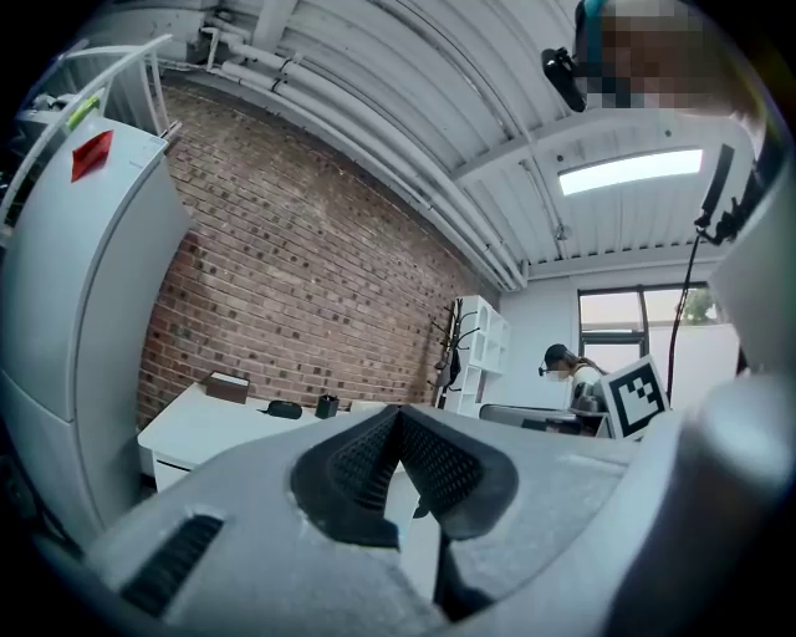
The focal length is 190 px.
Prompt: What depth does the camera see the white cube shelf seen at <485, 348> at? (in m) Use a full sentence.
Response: The z-distance from the camera to the white cube shelf seen at <485, 348> is 1.751 m.

